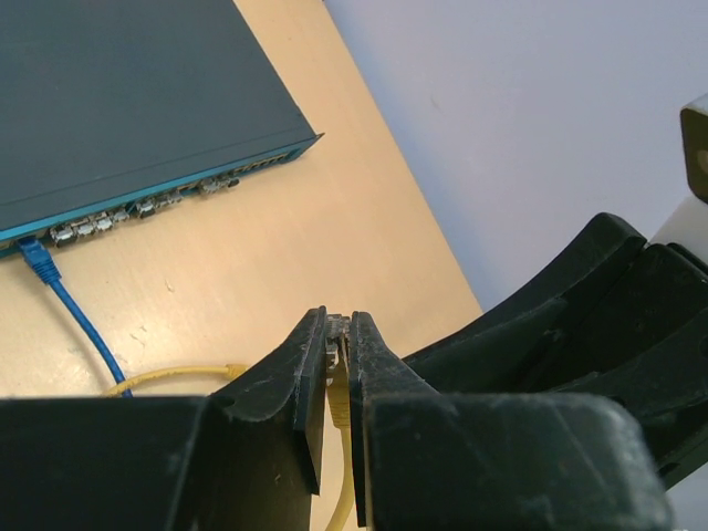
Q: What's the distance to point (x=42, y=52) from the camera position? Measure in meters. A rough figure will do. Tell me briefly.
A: In camera coordinates, point (x=42, y=52) has a depth of 0.31 meters.
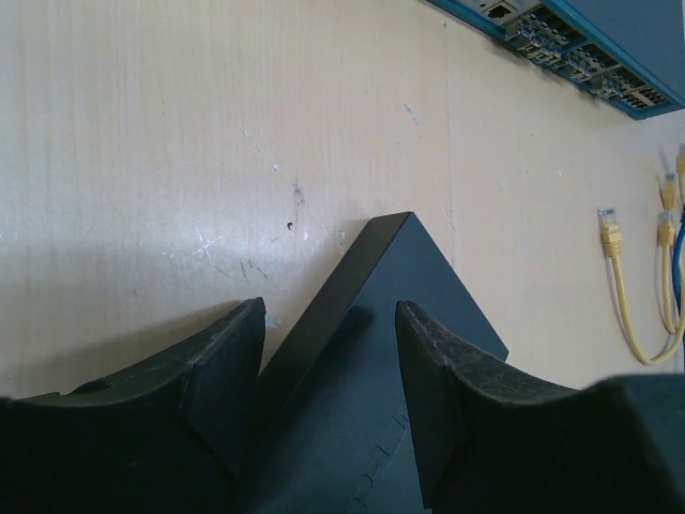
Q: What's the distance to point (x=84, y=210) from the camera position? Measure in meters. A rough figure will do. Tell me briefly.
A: In camera coordinates, point (x=84, y=210) has a depth of 0.12 meters.
